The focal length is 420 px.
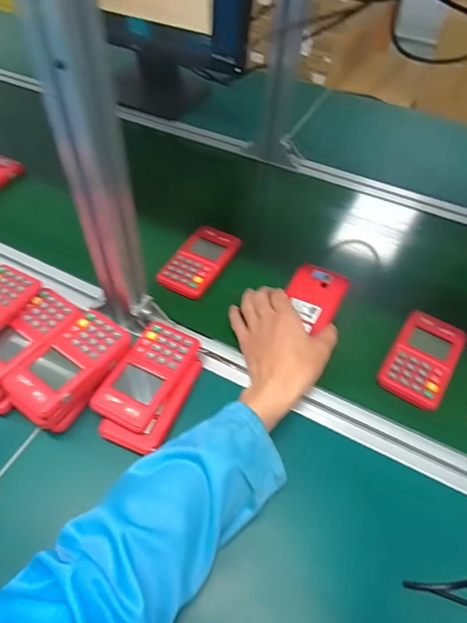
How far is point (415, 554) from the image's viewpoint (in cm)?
38.2

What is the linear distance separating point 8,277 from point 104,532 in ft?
1.07

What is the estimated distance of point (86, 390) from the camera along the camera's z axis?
43.9 cm

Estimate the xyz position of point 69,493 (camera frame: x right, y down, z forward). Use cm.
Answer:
(-18.4, 20.6, 45.1)

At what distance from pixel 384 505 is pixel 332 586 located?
0.09m

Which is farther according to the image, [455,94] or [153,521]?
[455,94]

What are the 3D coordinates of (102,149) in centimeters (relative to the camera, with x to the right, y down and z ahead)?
(-11.1, -13.6, 35.8)

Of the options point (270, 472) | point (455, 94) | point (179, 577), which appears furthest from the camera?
point (455, 94)

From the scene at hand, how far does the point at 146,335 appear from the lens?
1.596ft

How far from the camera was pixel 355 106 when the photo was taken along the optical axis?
3.021 ft

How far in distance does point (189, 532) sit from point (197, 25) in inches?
31.39

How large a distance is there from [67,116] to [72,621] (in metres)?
0.36

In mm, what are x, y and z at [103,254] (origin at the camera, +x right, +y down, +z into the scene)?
(-136, -58, 434)

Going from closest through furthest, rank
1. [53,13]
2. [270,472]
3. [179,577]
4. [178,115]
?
[53,13], [179,577], [270,472], [178,115]

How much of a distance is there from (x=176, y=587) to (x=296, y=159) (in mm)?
679

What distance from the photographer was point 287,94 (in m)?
0.69

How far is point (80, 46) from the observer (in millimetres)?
294

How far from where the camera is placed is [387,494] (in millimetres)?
412

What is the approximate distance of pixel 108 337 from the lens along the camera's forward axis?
1.521ft

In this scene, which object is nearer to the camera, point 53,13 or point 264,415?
point 53,13

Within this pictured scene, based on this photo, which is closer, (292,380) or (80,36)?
(80,36)

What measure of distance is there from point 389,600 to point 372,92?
5.415 ft

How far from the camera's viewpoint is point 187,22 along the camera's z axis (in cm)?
75.5
